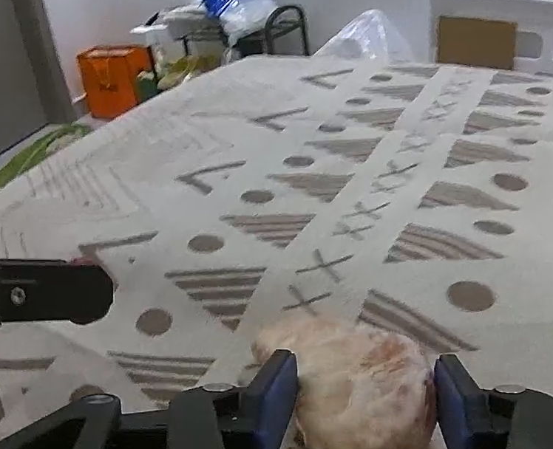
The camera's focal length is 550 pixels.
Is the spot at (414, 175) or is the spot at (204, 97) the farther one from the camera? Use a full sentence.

Comparing the spot at (414, 175) with the spot at (204, 97), the object at greater depth is the spot at (204, 97).

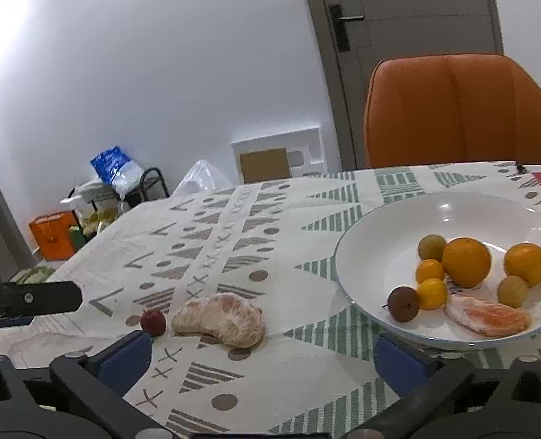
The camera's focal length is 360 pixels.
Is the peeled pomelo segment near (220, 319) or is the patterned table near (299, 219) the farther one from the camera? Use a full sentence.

Comparing the peeled pomelo segment near (220, 319) with the patterned table near (299, 219), the object at greater depth is the patterned table.

